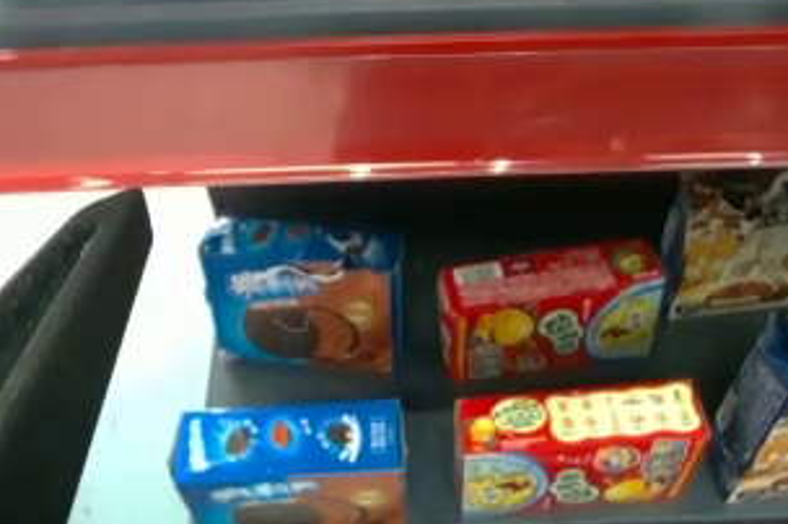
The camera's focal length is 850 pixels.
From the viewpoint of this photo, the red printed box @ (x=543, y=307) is 57.5 cm away.
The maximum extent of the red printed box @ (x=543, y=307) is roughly 15.0 cm.
